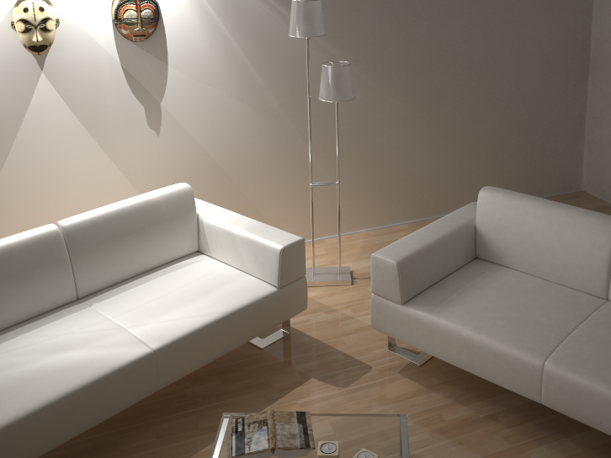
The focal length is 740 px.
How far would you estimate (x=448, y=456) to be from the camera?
3089 millimetres

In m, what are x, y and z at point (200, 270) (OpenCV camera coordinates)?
(-0.52, 0.20, 3.77)

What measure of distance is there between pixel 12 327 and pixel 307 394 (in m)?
1.32

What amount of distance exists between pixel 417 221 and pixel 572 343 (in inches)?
89.9

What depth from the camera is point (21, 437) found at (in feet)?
9.26

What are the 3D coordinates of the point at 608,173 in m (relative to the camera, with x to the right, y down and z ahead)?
(2.25, -0.40, 5.39)

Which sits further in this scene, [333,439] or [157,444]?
[157,444]

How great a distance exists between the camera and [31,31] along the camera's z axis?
12.6 feet

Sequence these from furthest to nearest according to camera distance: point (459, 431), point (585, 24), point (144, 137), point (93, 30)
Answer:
point (585, 24) → point (144, 137) → point (93, 30) → point (459, 431)

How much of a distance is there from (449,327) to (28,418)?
1.68 m

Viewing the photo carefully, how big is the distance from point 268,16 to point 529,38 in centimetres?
196

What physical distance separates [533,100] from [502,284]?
224 centimetres

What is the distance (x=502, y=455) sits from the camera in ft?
10.1

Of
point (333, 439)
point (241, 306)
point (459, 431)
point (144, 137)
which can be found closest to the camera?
point (333, 439)

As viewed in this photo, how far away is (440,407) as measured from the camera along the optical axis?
337 cm

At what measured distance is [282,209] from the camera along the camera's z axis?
485 centimetres

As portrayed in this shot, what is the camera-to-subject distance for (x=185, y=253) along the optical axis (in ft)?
12.9

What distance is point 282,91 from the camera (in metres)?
4.56

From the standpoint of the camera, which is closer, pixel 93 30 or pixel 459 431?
pixel 459 431

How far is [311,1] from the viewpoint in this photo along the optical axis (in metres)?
3.79

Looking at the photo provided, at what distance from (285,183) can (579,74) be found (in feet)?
7.85

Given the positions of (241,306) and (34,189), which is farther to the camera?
(34,189)

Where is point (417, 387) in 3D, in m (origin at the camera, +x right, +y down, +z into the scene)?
(0.51, 0.71, 3.50)
